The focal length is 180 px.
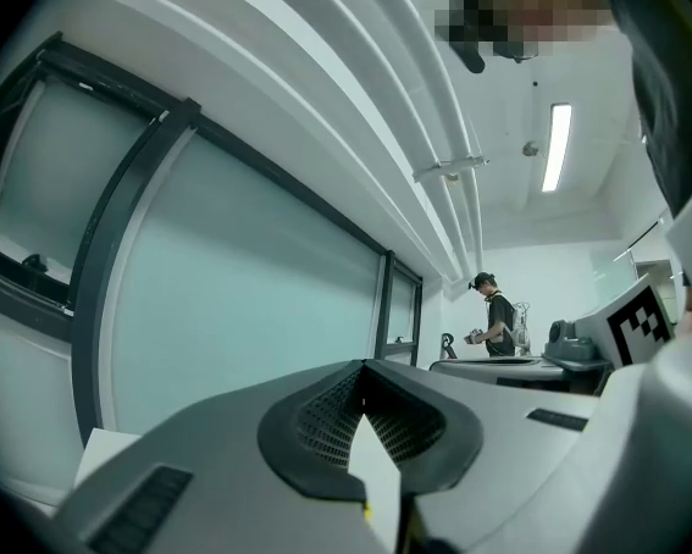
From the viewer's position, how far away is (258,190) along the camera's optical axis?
792 mm

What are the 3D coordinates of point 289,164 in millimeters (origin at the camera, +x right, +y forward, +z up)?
(-275, 784, 534)

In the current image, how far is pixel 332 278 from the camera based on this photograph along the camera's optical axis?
1.164 meters

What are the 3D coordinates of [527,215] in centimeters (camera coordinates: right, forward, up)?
(335.9, 239.6, 115.8)

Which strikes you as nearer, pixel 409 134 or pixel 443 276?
pixel 409 134

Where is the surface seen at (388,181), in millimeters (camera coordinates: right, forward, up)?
(253, 1026, 588)

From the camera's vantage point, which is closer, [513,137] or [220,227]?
[220,227]

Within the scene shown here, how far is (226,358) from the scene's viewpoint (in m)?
0.664

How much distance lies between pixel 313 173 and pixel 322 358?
102.7 cm

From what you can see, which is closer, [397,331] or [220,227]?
[220,227]

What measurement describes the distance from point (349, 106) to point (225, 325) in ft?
3.512

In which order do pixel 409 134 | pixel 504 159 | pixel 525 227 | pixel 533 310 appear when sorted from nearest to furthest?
1. pixel 409 134
2. pixel 504 159
3. pixel 533 310
4. pixel 525 227

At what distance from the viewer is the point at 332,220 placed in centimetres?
115.9

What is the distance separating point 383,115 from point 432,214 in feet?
3.237

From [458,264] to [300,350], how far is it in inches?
95.83

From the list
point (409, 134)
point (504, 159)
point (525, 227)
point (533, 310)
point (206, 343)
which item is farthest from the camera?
point (525, 227)

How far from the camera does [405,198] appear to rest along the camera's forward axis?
115.7cm

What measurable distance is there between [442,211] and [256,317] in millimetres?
1372

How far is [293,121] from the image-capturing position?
0.562m

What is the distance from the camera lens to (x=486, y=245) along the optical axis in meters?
2.788

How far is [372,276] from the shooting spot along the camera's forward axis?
153.2cm

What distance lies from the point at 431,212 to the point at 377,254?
58.6 centimetres

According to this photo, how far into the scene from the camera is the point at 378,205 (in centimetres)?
100.5
